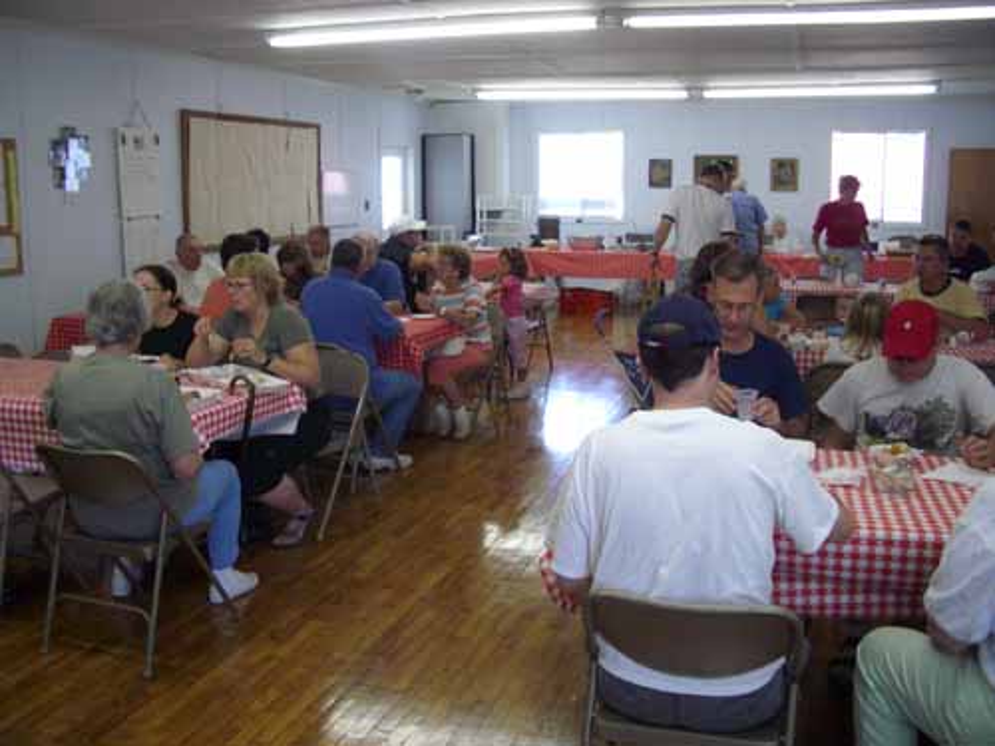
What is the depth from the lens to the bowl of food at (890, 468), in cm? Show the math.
Opposite edges: (893, 443), (893, 493)
Actual size across the line of sight ≈ 13.2 cm
Size in pixels = 493 - 443 = 50 px
Focal length ≈ 1080 px
Distance = focal length × actual size / size in pixels = 1080 × 13.2 / 50 = 285.1 cm
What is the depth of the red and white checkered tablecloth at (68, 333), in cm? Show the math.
Opposite edges: (46, 334), (86, 334)
Actual size across the line of sight ≈ 26.4 cm
Size in pixels = 86 - 46 = 40 px
Distance = focal length × actual size / size in pixels = 1080 × 26.4 / 40 = 712.8 cm
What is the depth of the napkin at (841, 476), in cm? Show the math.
Opposite edges: (818, 476), (865, 476)
Actual size across the line of sight ≈ 12.3 cm
Size in pixels = 865 - 818 = 47 px
Distance = focal length × actual size / size in pixels = 1080 × 12.3 / 47 = 282.6 cm
